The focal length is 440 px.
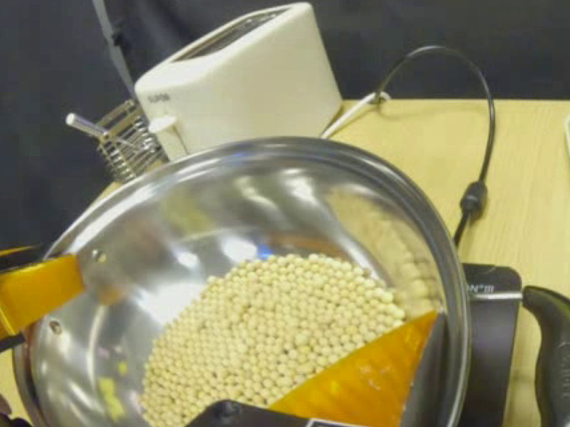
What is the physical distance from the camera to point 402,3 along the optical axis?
0.53 m

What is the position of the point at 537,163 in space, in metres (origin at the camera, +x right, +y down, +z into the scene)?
(0.229, -0.051, 0.339)

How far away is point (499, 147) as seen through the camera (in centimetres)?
37.8

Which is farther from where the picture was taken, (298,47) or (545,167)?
(298,47)

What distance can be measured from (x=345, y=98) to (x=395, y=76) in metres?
0.10

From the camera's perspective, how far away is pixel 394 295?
0.21m

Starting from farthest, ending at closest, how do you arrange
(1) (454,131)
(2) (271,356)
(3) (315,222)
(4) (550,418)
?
(1) (454,131) → (3) (315,222) → (2) (271,356) → (4) (550,418)

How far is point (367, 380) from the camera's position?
107mm

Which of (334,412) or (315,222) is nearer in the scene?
(334,412)

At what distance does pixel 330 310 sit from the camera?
22.7 centimetres

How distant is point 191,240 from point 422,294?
0.17 metres

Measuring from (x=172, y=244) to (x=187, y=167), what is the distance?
0.194 feet

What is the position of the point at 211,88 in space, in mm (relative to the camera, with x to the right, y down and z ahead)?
(-71, -112, 356)

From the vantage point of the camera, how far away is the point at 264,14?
0.47 metres

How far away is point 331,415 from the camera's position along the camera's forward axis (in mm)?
93

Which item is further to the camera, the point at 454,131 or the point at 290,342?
the point at 454,131

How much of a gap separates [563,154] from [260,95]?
30.1 cm

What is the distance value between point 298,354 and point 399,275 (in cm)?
7.2

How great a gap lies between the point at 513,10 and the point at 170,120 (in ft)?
1.50

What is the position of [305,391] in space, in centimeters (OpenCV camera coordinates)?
(0.0, 5.2, 10.6)

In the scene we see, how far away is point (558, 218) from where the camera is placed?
286 mm

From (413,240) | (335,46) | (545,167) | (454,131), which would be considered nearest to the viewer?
(413,240)

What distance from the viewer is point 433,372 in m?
0.11
